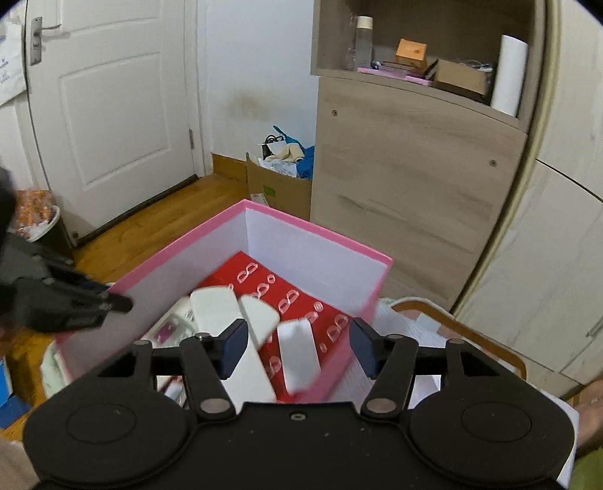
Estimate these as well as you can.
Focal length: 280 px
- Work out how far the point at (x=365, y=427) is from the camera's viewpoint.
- About 51 millimetres from the camera.
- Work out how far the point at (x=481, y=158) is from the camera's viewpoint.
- About 422 millimetres from the camera.
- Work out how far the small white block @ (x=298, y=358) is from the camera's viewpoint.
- About 267 millimetres from the camera.
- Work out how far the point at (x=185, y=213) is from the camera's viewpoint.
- About 1150 millimetres from the camera.
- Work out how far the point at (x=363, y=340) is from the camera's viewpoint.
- About 108 millimetres from the camera.
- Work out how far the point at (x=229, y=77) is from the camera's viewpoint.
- About 1071 millimetres from the camera.
